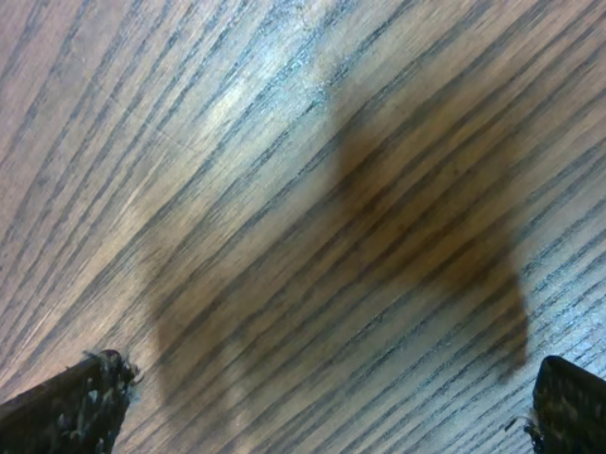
The distance separating the surface at [404, 32] and the surface at [285, 146] is roughly 3.6 centimetres.
A straight line from the surface at [216, 256] to the surface at [519, 148] would be 7.6 centimetres long.
Relative to the camera, the surface at [285, 146] sits at a depth of 9.5 centimetres.
The camera sees the surface at [404, 32] at a depth of 8.4 centimetres.
The camera sees the surface at [216, 256] at a depth of 10.6 centimetres.
Measured from the camera, the farther of the surface at [61, 43] and the surface at [73, 324] is the surface at [73, 324].
Judging by eye, the surface at [197, 87] is 9.6 centimetres from the camera.
